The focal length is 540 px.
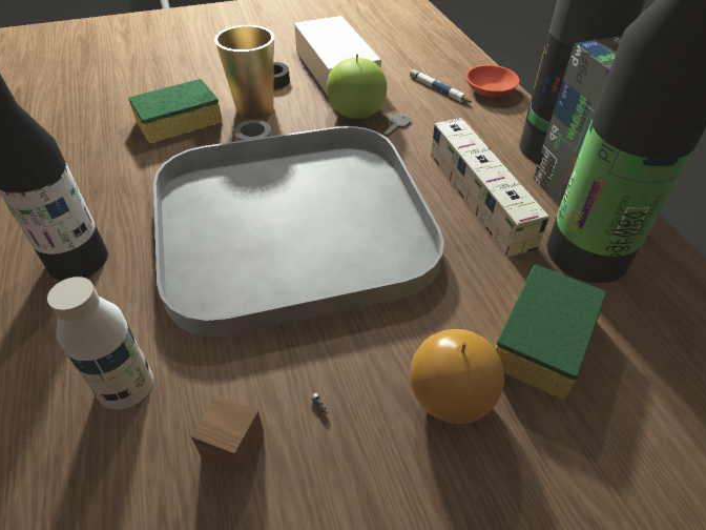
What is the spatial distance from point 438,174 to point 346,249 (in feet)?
0.59

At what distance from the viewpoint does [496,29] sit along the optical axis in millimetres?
2544

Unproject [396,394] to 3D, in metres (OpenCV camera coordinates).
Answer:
(0.038, 0.113, 0.467)

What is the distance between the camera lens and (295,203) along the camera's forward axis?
63.5 centimetres

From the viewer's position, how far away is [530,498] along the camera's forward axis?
406 millimetres

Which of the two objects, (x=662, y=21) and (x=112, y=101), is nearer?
(x=662, y=21)

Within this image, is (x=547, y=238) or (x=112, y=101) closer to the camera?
(x=547, y=238)

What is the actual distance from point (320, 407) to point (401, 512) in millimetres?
105

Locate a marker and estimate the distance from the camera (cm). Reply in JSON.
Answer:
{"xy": [439, 86], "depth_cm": 80.9}

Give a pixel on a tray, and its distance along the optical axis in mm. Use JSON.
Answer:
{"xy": [289, 230], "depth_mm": 604}

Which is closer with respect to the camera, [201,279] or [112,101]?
[201,279]

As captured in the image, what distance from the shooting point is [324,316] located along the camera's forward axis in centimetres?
52.6

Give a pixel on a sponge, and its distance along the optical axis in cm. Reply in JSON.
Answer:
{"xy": [549, 330], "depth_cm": 46.5}

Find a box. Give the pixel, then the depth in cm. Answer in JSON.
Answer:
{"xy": [489, 188], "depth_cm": 58.2}

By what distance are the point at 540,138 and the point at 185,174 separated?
0.44 meters

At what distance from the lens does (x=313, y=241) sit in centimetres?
59.2

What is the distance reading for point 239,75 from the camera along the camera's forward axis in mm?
712

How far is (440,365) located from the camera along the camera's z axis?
411mm

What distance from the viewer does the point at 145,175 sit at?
0.68 m

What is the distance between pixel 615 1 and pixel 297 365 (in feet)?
1.56

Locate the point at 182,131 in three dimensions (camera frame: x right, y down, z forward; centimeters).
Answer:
(-23.0, -17.9, 73.3)
